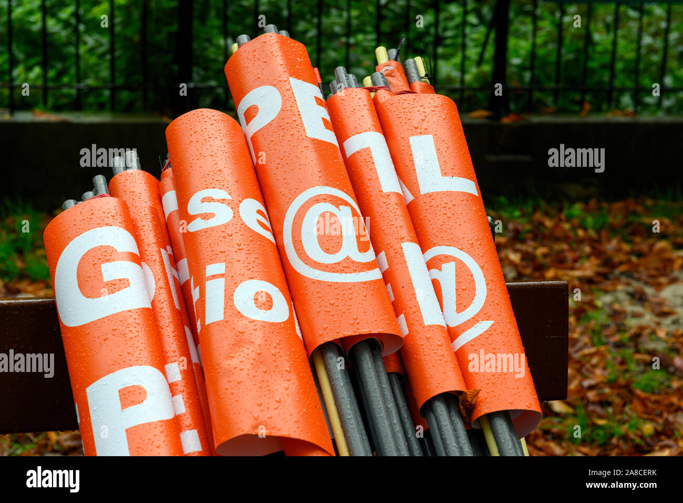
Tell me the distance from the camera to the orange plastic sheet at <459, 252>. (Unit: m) 1.91
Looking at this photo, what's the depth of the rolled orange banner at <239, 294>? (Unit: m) 1.75
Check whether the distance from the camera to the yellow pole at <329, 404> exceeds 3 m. No.
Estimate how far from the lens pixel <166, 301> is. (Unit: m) 1.88
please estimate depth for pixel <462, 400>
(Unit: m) 1.78
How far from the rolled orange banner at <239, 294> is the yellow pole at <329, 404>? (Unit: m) 0.24
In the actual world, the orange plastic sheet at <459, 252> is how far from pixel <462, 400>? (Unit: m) 0.29
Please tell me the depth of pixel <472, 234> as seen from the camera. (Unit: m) 1.93
